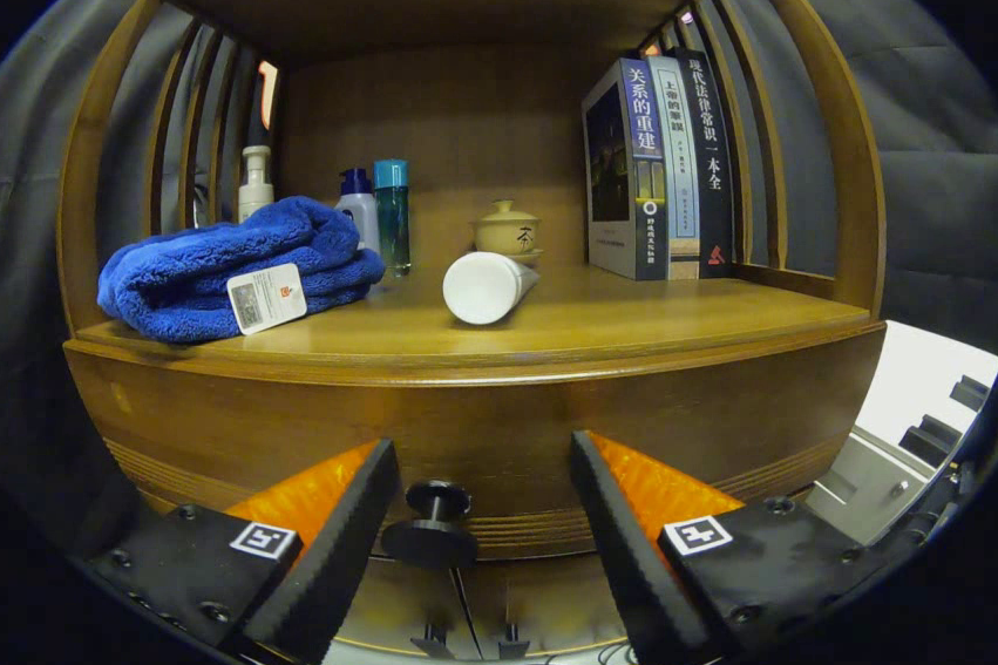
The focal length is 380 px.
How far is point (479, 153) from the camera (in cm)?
51.2
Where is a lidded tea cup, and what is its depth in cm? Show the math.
Position in the image: (507, 230)
Opposite edges: (476, 220), (538, 239)
Size in pixels = √((538 - 476)² + (239 - 220)²) = 65 px
True size ≈ 7.6 cm
Depth = focal length × true size / size in pixels = 380 × 7.6 / 65 = 44.4 cm
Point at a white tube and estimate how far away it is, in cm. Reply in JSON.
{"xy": [488, 287], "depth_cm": 19.6}
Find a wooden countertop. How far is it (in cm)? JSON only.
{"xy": [666, 318], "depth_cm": 19.7}
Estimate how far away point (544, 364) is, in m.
0.153
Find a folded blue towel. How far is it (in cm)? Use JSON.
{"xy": [225, 269], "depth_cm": 18.2}
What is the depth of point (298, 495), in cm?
9.2
